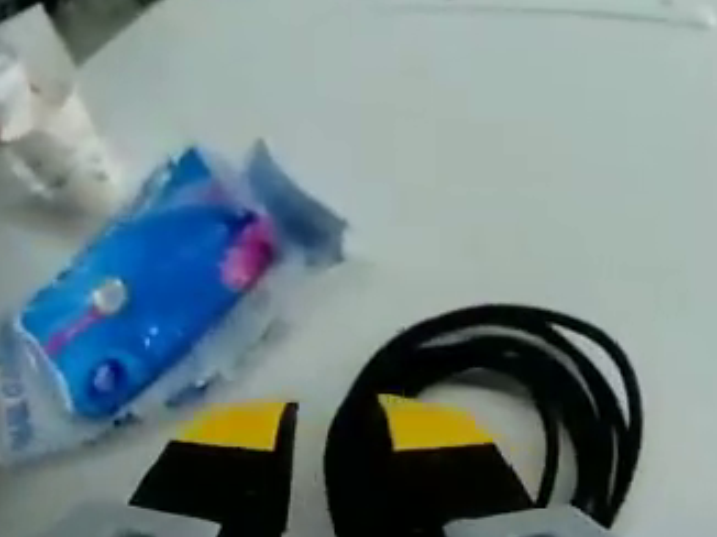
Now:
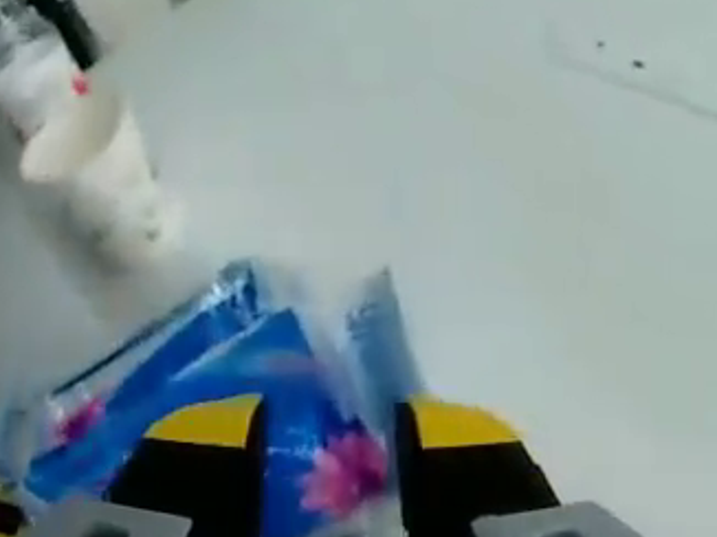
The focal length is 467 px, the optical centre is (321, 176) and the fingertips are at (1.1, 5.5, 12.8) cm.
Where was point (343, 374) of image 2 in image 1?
[241, 185]
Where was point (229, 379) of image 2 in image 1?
[163, 211]
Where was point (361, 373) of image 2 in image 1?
[255, 188]
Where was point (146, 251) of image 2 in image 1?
[97, 192]
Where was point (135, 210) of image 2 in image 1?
[87, 157]
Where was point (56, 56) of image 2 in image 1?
[17, 68]
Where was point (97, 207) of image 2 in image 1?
[59, 155]
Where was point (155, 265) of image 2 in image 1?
[104, 201]
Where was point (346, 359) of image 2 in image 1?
[243, 178]
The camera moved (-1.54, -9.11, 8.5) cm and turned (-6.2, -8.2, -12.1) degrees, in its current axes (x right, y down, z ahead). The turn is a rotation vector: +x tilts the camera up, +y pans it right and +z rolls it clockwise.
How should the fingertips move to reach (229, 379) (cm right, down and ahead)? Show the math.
Same point in image 1: (163, 211)
Lens distortion: significant, but it mostly cancels in the depth
Corrected for the turn = (163, 211) rotated by (6.2, 8.2, 12.1) degrees = (236, 135)
Parallax in y = 135 - 379 = -244 px
Pixels from centre = 135 - 176 = -41 px
Depth = (focal length * move down - pixels from centre * move ahead) / parallax = (467 * (-9.11) - (-41) * 8.5) / (-244) = (-4254.37 - (-348.5)) / (-244) = -3905.87 / (-244) = 16.0 cm
Right of the camera: about -3.4 cm
Down from the camera: about 7.6 cm
From the fingertips = (right, down, depth) - fingertips = (-3.4, 7.6, 16.0) - (1.1, 5.5, 12.8) = (-4.5, 2.1, 3.2) cm
If I closed now, would that point be between the fingertips? no
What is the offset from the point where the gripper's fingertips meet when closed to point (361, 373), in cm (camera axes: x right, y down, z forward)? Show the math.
Same point in image 1: (255, 188)
Lens distortion: small
Corrected for the turn = (255, 188) rotated by (6.2, 8.2, 12.1) degrees = (326, 131)
Parallax in y = 131 - 373 = -242 px
Pixels from centre = 131 - 176 = -45 px
Depth = (focal length * move down - pixels from centre * move ahead) / parallax = (467 * (-9.11) - (-45) * 8.5) / (-242) = (-4254.37 - (-382.5)) / (-242) = -3871.87 / (-242) = 16.0 cm
Right of the camera: about 1.5 cm
Down from the camera: about 7.2 cm
From the fingertips = (right, down, depth) - fingertips = (1.5, 7.2, 16.0) - (1.1, 5.5, 12.8) = (0.4, 1.7, 3.2) cm
If I closed now, would that point be between the fingertips? no
